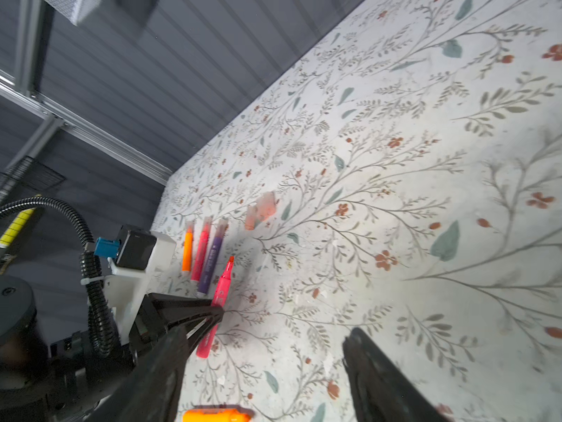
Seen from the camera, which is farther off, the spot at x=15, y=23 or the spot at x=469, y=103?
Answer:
The spot at x=15, y=23.
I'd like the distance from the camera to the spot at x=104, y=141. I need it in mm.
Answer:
About 775 mm.
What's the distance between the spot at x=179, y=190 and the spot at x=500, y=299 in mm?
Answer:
About 747 mm.
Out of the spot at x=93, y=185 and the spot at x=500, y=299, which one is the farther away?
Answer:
The spot at x=93, y=185.
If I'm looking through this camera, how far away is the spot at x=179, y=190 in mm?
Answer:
About 735 mm.
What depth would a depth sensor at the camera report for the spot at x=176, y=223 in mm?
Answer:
About 636 mm.
